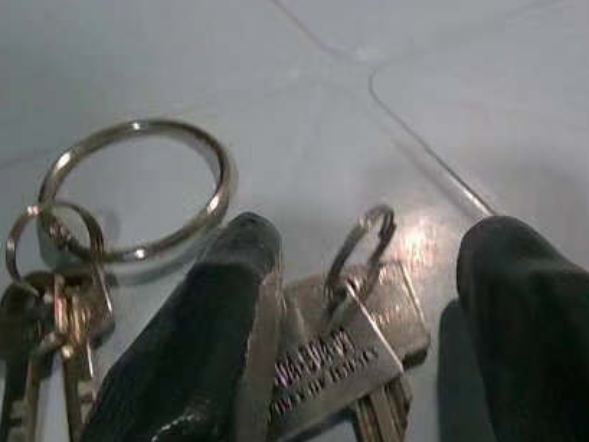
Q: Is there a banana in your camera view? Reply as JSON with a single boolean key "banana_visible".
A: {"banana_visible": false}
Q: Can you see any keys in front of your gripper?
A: Yes, there are keys.
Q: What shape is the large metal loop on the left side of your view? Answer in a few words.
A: A round ring.
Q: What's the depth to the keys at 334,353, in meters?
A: Approx. 0.10 metres.
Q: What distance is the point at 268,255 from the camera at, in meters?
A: Approx. 0.10 metres.
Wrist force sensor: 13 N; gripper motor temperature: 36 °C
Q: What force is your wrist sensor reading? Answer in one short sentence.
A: My wrist force sensor reads 13 N.
